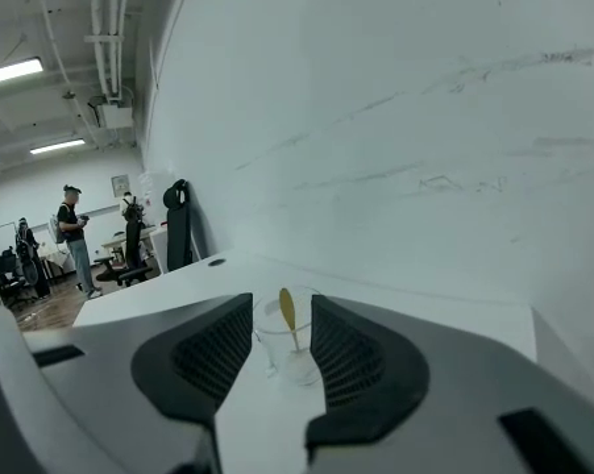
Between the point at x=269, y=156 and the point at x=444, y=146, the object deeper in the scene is the point at x=269, y=156.
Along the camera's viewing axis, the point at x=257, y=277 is 53.1 cm out.
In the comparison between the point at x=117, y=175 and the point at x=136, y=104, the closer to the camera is the point at x=136, y=104.
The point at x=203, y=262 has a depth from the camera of 74.0 cm.
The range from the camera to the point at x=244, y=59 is 40.4 cm.
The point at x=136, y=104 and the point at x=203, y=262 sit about 428.6 cm from each other.
